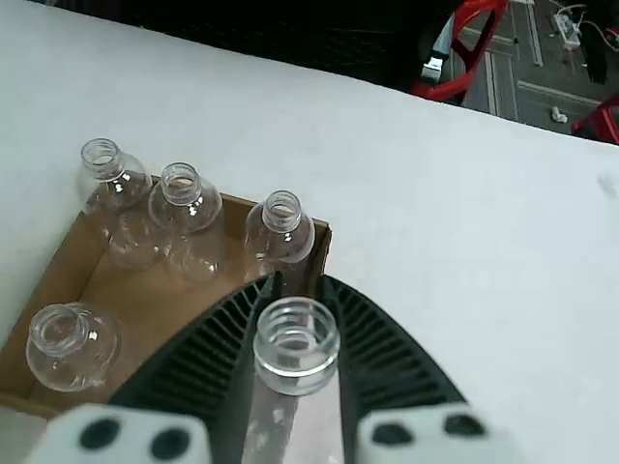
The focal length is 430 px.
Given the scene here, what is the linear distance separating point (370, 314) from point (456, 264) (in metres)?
0.27

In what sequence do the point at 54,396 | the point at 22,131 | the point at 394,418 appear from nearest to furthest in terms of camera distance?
the point at 394,418 < the point at 54,396 < the point at 22,131

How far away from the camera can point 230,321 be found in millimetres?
111

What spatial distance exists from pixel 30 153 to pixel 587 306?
0.47 metres

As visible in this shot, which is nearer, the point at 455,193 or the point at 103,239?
the point at 103,239

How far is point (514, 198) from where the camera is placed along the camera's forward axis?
40.8 cm

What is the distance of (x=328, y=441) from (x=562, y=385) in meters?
0.18

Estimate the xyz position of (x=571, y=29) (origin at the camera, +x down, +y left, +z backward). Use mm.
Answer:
(-755, -943, -1620)

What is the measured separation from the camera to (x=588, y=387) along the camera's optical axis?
331 mm

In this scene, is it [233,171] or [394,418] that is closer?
[394,418]

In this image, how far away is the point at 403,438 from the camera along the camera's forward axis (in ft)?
0.24

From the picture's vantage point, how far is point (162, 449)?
2.77 inches

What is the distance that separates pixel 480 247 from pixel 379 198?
0.10 meters

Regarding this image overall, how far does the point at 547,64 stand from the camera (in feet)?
4.93

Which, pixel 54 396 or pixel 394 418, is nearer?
pixel 394 418

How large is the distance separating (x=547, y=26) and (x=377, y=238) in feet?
5.52

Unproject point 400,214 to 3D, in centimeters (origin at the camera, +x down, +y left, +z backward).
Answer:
(-1.6, -7.2, -37.8)

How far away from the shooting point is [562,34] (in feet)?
5.25

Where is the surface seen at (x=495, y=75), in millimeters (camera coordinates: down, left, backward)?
(-508, -578, -1421)

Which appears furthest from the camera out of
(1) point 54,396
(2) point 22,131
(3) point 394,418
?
(2) point 22,131

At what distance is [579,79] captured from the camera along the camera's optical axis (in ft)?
4.89

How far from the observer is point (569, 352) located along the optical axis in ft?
1.12

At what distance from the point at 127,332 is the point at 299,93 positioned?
262mm
